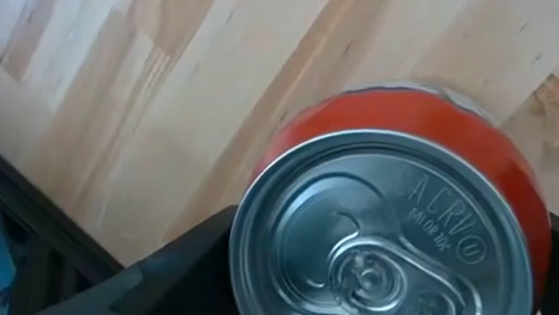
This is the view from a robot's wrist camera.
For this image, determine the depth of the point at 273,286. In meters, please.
0.088
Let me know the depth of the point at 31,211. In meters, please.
0.258
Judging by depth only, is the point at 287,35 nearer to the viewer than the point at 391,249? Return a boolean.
False
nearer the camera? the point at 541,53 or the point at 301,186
point at 301,186
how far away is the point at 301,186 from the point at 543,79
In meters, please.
0.133
